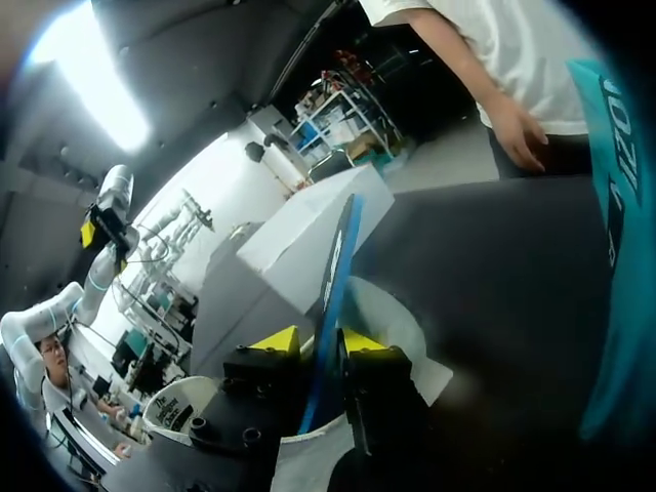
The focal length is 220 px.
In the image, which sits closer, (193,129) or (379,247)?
(379,247)

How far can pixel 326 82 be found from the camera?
2565 millimetres

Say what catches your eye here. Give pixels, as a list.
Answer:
- dark insole [335,256]

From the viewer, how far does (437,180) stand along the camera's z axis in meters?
1.893

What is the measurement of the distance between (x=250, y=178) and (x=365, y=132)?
106.38 inches

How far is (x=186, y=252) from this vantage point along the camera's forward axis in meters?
3.929

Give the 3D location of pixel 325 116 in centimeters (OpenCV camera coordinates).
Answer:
(7.3, -227.5, 323.7)

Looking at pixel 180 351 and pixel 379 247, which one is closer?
pixel 379 247

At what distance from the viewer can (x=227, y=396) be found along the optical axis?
59 mm

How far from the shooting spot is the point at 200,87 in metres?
2.730

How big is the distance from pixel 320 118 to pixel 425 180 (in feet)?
7.867

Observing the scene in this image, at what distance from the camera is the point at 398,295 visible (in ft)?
0.798

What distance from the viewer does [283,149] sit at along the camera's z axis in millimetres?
4565

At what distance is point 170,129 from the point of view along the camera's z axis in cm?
319.3

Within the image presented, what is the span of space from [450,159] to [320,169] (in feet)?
5.302

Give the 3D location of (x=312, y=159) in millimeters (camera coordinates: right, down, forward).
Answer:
(-207, -2016, 4615)

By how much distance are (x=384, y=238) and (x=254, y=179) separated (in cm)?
471.2
